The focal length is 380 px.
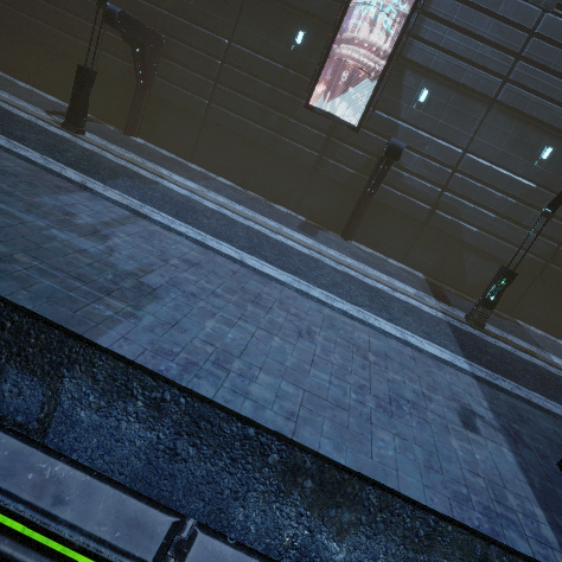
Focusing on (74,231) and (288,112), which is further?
(288,112)

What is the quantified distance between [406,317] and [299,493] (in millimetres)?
7827

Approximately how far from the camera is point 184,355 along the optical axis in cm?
611

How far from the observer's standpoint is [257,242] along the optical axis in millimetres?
12557

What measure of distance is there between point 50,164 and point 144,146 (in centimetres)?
794

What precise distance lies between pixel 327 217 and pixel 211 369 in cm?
1420

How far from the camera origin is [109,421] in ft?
17.6

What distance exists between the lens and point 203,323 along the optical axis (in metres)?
7.11

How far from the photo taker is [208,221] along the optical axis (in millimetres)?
12431

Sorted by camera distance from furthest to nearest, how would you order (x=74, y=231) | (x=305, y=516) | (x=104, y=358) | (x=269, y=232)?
(x=269, y=232)
(x=74, y=231)
(x=104, y=358)
(x=305, y=516)

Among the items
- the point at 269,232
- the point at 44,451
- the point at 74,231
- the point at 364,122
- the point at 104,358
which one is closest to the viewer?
the point at 44,451

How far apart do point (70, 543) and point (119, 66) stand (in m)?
20.7

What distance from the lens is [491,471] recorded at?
21.5ft

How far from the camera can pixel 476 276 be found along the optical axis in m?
18.3

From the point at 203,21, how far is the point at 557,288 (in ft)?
69.2

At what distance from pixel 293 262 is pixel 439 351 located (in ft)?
16.7

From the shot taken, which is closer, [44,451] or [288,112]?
[44,451]

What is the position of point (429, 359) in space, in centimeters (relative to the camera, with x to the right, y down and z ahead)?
(390, 204, 972)

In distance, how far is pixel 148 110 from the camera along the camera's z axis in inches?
761

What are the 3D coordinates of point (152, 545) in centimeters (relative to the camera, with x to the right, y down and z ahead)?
(-126, 262, 394)

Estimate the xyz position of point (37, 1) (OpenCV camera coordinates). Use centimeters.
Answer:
(-1171, -1352, 1866)

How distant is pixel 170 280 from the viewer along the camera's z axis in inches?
316

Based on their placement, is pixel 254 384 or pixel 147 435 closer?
pixel 147 435
